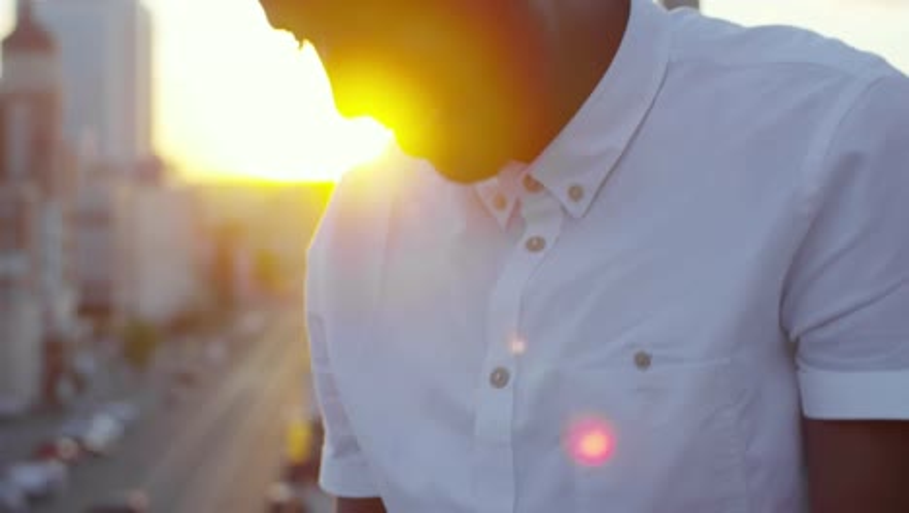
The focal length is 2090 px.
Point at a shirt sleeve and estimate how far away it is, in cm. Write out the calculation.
Location: (325, 383)
Endpoints: (333, 197), (344, 496)
Size in the image = √((344 − 333)² + (496 − 197)²) = 299 px
Actual size ≈ 21.0 cm
Depth = focal length × actual size ÷ size in the image = 2090 × 21.0 ÷ 299 = 146.8 cm
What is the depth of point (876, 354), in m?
1.204
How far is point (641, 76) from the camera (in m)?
1.295
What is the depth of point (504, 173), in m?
1.322
